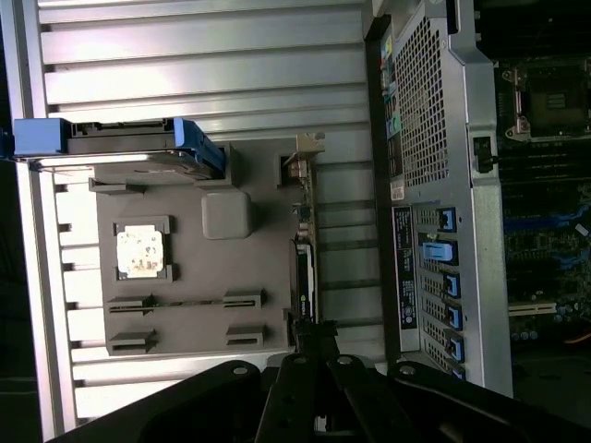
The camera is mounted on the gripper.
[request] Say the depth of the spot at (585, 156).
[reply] 34.8 cm or so.
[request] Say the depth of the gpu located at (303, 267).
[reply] 28.7 cm or so.
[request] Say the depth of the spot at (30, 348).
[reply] 125.6 cm or so.
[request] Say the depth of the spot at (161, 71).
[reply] 36.3 cm or so.
